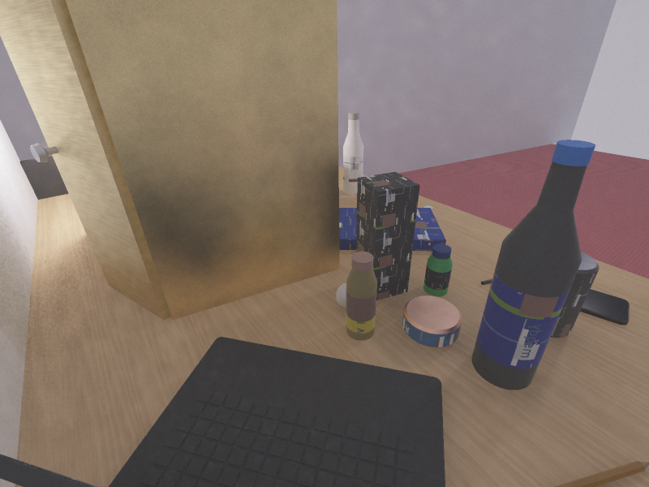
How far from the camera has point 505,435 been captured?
0.380 m

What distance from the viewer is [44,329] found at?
1.810ft

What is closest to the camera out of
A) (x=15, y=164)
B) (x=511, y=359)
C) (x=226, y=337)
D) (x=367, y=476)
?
(x=367, y=476)

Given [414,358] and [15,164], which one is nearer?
[414,358]

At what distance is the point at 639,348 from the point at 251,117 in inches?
25.36

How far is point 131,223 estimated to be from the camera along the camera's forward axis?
471mm

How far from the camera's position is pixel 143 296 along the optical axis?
1.852ft

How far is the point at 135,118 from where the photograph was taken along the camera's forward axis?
1.369 ft

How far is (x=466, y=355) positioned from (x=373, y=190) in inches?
10.73

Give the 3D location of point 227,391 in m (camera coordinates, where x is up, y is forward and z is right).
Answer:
(-0.188, 0.426, -0.123)

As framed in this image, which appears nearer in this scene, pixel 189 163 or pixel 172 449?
pixel 172 449

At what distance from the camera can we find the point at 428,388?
42.2 centimetres

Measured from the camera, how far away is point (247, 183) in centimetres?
51.8

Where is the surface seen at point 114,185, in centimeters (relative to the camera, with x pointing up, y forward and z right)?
(7.7, 44.5, -27.7)

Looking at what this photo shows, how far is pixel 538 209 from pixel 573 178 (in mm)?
42

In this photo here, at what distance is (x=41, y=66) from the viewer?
1.366ft

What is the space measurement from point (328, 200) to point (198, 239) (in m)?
0.227
